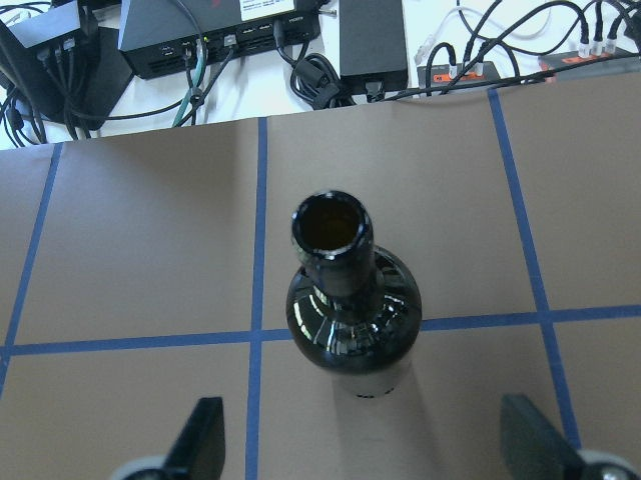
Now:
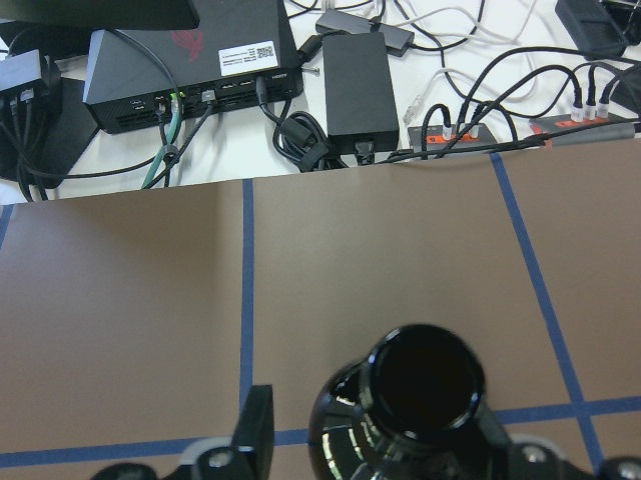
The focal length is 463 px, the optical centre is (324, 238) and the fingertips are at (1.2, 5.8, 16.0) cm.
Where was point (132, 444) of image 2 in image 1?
[165, 337]
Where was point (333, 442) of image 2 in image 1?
[301, 309]
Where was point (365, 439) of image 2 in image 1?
[320, 301]
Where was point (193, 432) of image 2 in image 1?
[214, 328]
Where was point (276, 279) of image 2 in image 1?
[286, 205]
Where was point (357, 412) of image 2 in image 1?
[312, 280]
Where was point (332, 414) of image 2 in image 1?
[300, 289]
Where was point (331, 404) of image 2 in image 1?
[301, 282]
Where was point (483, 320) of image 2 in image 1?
[466, 240]
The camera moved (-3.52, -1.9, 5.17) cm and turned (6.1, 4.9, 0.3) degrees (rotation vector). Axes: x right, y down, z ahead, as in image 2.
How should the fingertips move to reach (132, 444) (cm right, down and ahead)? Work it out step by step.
Same point in image 1: (165, 337)
Lens distortion: small
Corrected for the turn = (165, 337) rotated by (-6.1, -4.9, -0.3) degrees = (114, 395)
Shift in y = 395 − 444 = -49 px
Pixels from centre = 395 − 238 = 157 px
Depth = (focal length × move down − pixels from centre × move ahead) ÷ shift = (463 × (-1.9) − 157 × 5.17) ÷ (-49) = (-879.7 − 811.69) ÷ (-49) = -1691.39 ÷ (-49) = 34.5 cm
Right of the camera = (x − centre x) × depth ÷ focal length = (132 − 324) × 34.5 ÷ 463 = -14.3 cm
Down from the camera = (y − centre y) × depth ÷ focal length = (444 − 238) × 34.5 ÷ 463 = 15.3 cm
Offset = (right, down, depth) − fingertips = (-14.3, 15.3, 34.5) − (1.2, 5.8, 16.0) = (-15.5, 9.5, 18.5) cm
Between the fingers? no
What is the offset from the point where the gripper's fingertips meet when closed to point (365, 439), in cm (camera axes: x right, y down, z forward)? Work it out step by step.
Same point in image 1: (320, 301)
Lens distortion: small
Corrected for the turn = (320, 301) rotated by (-6.1, -4.9, -0.3) degrees = (280, 353)
Shift in y = 353 − 439 = -86 px
Pixels from centre = 353 − 238 = 115 px
Depth = (focal length × move down − pixels from centre × move ahead) ÷ shift = (463 × (-1.9) − 115 × 5.17) ÷ (-86) = (-879.7 − 594.55) ÷ (-86) = -1474.25 ÷ (-86) = 17.1 cm
Right of the camera = (x − centre x) × depth ÷ focal length = (365 − 324) × 17.1 ÷ 463 = 1.5 cm
Down from the camera = (y − centre y) × depth ÷ focal length = (439 − 238) × 17.1 ÷ 463 = 7.4 cm
Offset = (right, down, depth) − fingertips = (1.5, 7.4, 17.1) − (1.2, 5.8, 16.0) = (0.3, 1.6, 1.1) cm
Between the fingers? maybe
